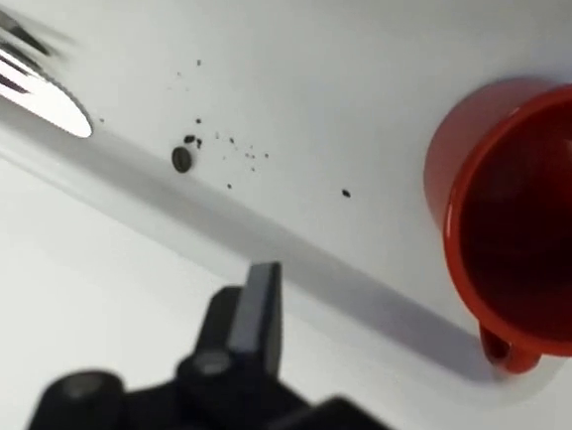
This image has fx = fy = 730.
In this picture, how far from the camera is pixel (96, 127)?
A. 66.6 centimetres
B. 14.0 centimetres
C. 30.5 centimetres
C. 30.5 centimetres
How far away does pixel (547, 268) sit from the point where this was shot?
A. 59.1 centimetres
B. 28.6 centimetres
B. 28.6 centimetres
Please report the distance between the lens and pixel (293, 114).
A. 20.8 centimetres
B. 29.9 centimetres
B. 29.9 centimetres
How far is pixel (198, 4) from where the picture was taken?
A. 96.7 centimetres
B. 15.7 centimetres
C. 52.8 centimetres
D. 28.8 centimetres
D. 28.8 centimetres
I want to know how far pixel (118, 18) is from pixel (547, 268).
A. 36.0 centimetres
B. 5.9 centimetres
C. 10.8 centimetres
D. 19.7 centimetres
D. 19.7 centimetres
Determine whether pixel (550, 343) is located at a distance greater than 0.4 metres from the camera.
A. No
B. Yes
A. No
